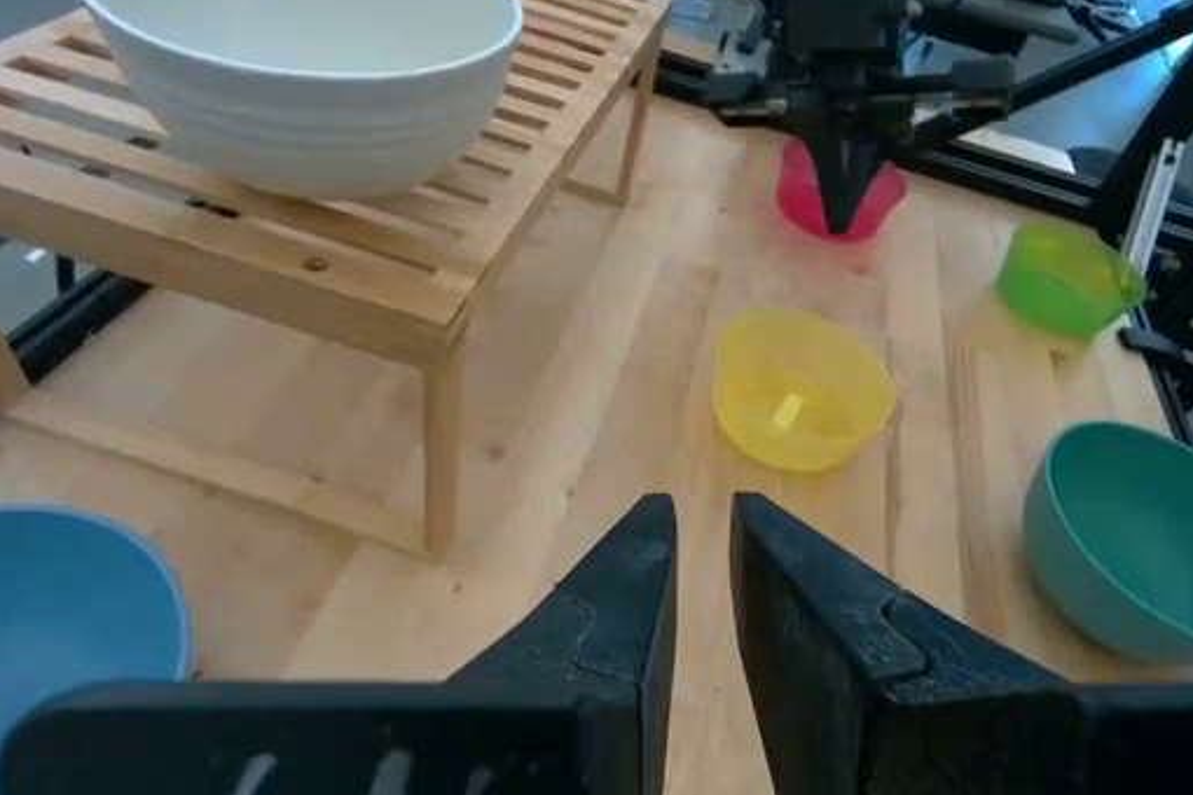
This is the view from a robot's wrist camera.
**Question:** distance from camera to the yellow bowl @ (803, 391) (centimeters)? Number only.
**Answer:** 53.2

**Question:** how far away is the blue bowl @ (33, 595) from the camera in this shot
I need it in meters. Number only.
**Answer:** 0.306

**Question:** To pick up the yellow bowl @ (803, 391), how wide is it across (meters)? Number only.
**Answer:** 0.116

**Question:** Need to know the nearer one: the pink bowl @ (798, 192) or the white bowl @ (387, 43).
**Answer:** white bowl

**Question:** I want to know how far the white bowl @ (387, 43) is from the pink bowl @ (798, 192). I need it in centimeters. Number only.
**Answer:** 43.3

